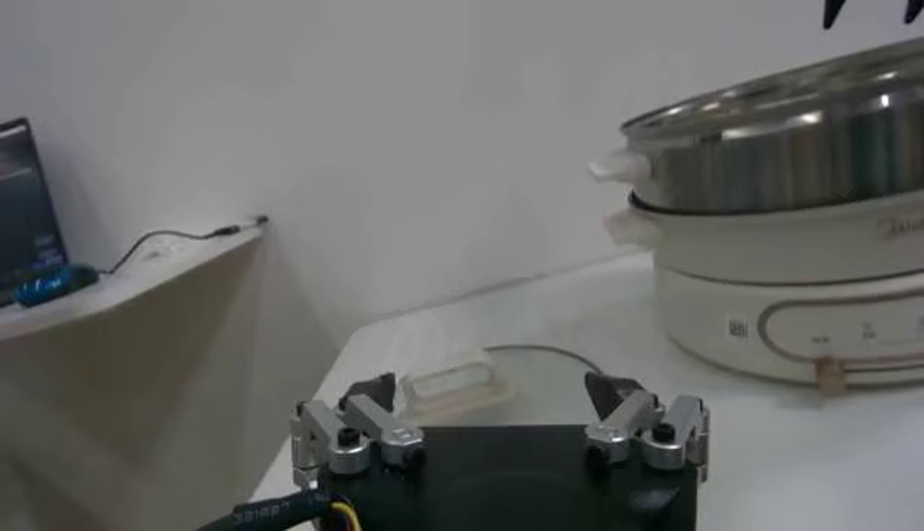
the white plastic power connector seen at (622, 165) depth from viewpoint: 41.5 cm
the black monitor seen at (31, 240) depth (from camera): 74.1 cm
